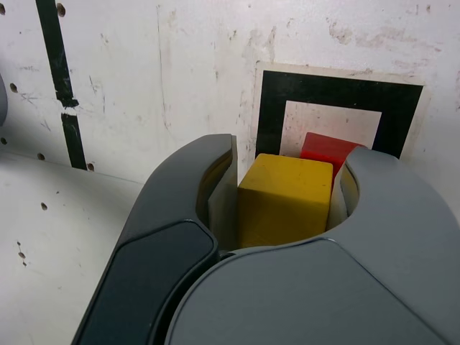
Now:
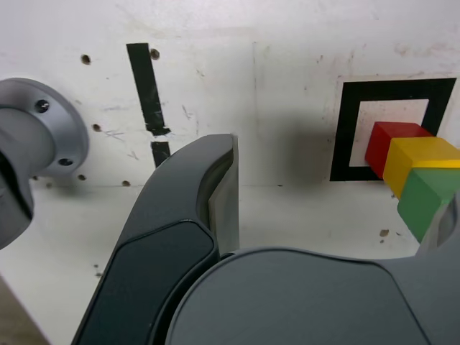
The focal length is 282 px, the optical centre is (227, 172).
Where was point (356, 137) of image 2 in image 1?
[282, 150]
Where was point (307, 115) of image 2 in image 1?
[220, 108]
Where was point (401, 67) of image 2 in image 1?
[340, 58]
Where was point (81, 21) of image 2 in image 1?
out of view
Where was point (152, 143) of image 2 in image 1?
[62, 115]
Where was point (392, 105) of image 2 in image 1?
[329, 112]
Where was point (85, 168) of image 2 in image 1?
[6, 131]
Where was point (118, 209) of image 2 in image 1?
[35, 184]
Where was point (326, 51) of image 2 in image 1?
[241, 25]
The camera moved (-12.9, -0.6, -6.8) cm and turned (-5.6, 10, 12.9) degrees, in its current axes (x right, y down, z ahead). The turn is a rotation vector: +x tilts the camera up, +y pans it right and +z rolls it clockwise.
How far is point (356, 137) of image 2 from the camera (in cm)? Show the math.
Same point in image 1: (282, 150)
Lens distortion: small
Without the rotation = (282, 150) rotated by (5.6, -10, -12.9) degrees = (224, 116)
Shift in x = 224 - 356 = -132 px
Pixels from centre = 224 - 227 = -3 px
Depth = (focal length * move right - pixels from centre * move ahead) / shift = (282 * (-12.9) - (-3) * (-6.8)) / (-132) = (-3637.8 - 20.4) / (-132) = -3658.2 / (-132) = 27.7 cm
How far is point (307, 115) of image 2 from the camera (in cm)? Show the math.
Same point in image 1: (220, 108)
Lens distortion: small
Without the rotation = (220, 108) rotated by (5.6, -10, -12.9) degrees = (151, 86)
Shift in x = 151 - 307 = -156 px
Pixels from centre = 151 - 227 = -76 px
Depth = (focal length * move right - pixels from centre * move ahead) / shift = (282 * (-12.9) - (-76) * (-6.8)) / (-156) = (-3637.8 - 516.8) / (-156) = -4154.6 / (-156) = 26.6 cm
